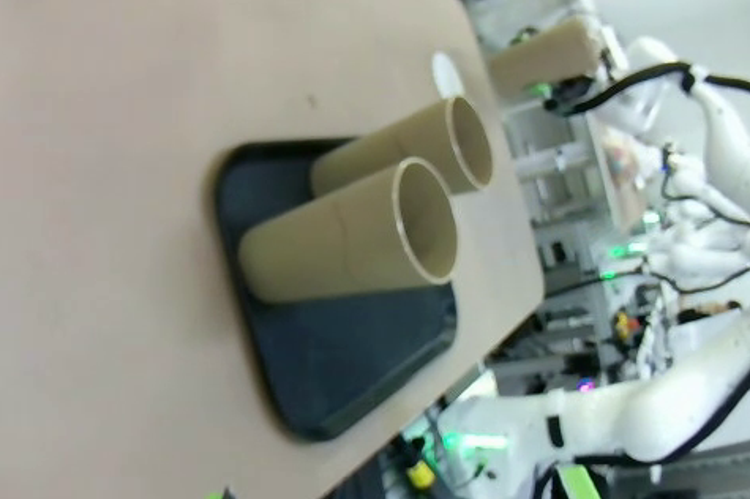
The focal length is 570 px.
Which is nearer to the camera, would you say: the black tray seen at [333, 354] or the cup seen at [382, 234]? cup
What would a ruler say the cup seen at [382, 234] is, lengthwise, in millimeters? 165
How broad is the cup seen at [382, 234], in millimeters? 72
